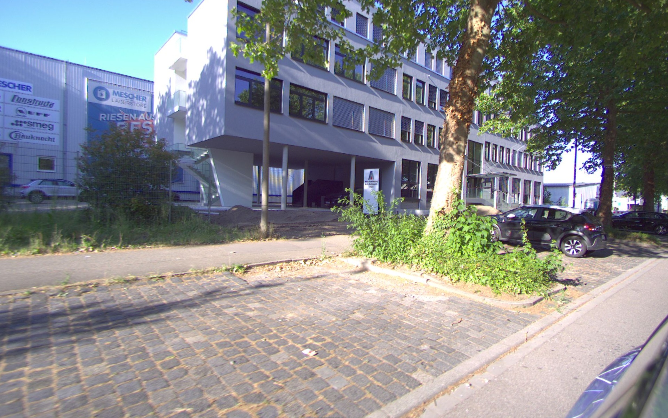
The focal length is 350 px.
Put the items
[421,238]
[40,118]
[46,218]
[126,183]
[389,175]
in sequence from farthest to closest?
[40,118] → [389,175] → [126,183] → [46,218] → [421,238]

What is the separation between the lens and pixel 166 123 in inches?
1008

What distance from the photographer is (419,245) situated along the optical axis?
690 centimetres

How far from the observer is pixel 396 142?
87.9 feet

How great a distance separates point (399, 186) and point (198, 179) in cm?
1530

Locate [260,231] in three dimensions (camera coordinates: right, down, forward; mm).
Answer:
(-1940, 725, 9727)

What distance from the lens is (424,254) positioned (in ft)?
21.8

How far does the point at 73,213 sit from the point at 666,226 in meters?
30.9

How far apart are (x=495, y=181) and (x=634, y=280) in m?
33.8

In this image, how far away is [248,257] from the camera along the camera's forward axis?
7.00m

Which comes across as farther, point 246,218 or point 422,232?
point 246,218

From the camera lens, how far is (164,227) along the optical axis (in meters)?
9.95

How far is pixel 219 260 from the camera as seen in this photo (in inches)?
264

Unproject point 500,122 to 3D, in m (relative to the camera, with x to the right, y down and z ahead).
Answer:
(9.65, -4.51, 19.55)

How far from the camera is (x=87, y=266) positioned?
579 cm

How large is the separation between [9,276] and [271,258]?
401 cm

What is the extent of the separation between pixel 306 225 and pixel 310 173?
22.1m

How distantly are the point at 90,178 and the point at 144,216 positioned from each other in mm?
1855

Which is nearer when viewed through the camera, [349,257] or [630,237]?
[349,257]

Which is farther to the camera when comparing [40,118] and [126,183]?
[40,118]

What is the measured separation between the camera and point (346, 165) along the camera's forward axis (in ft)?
102

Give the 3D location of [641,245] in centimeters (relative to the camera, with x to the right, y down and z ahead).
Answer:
(1296, 159, 1435)

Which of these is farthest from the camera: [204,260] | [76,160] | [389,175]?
[389,175]
